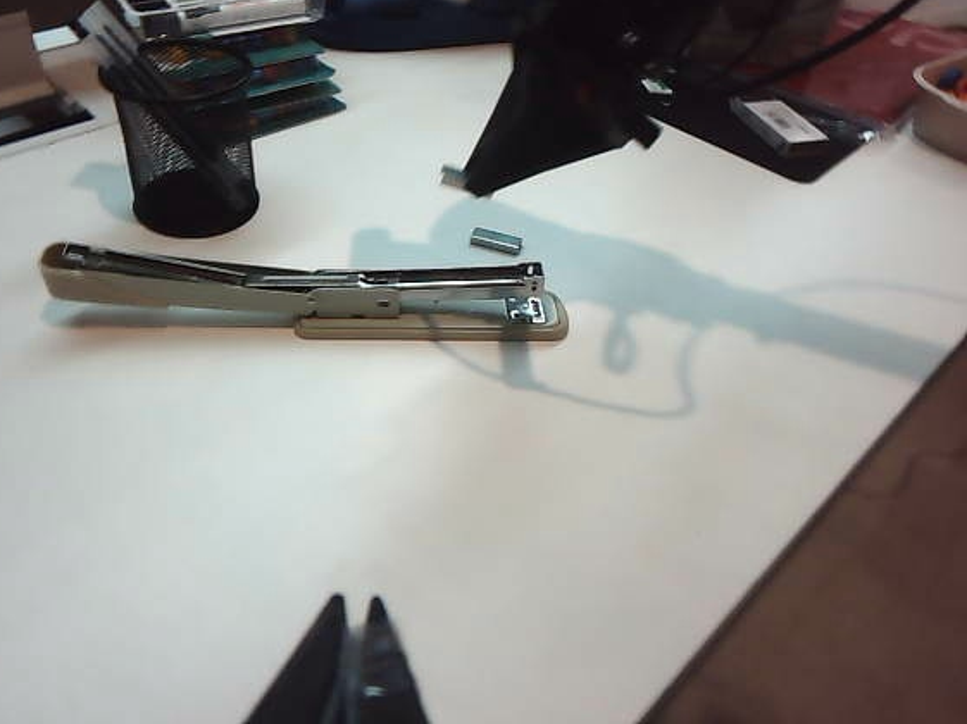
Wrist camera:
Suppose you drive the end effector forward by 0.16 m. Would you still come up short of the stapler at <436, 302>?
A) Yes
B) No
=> A
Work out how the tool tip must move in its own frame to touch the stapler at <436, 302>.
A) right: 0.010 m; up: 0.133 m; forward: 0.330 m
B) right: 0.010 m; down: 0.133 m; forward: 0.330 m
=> B
